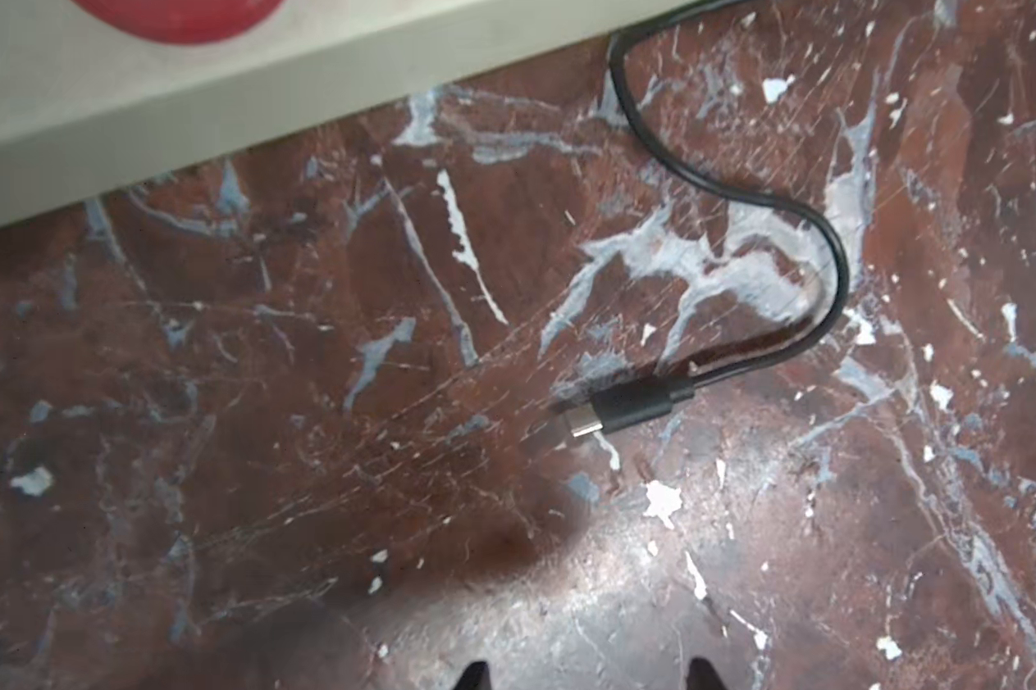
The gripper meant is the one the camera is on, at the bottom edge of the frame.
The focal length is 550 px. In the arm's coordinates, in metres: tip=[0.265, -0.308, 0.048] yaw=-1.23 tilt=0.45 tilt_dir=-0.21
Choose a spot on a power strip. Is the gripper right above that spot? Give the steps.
Power strip: at (75, 107)
Spot straight below the gripper: (546, 592)
Offset right in the picture ≈ -0.071 m
Offset up in the picture ≈ 0.088 m
Picture right, in the arm's axes = (cos(yaw), sin(yaw)) = (cos(-1.23), sin(-1.23)) = (0.334, -0.942)
Picture up, in the arm's axes = (-sin(yaw), cos(yaw)) = (0.942, 0.334)
Move = offset right × picture right + offset up × picture up = -0.071 × (0.334, -0.942) + 0.088 × (0.942, 0.334) = (0.059, 0.096) m
New position = tip + move = (0.265, -0.308) + (0.059, 0.096) = (0.324, -0.212) m
Distance to move = √(0.059² + 0.096²) = 0.113 m
Lined up (within 0.02 m)? 0.113 ≥ 0.02, so no
